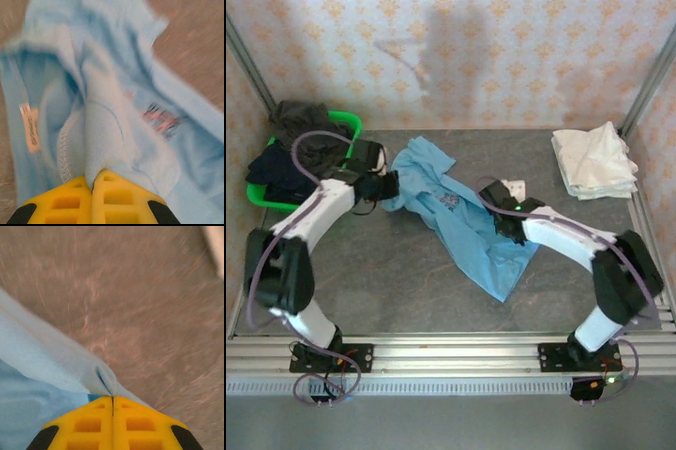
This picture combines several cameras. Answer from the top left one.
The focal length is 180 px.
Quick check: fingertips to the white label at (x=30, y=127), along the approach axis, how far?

10.9 centimeters

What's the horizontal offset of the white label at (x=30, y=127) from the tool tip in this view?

7.0 centimeters to the left

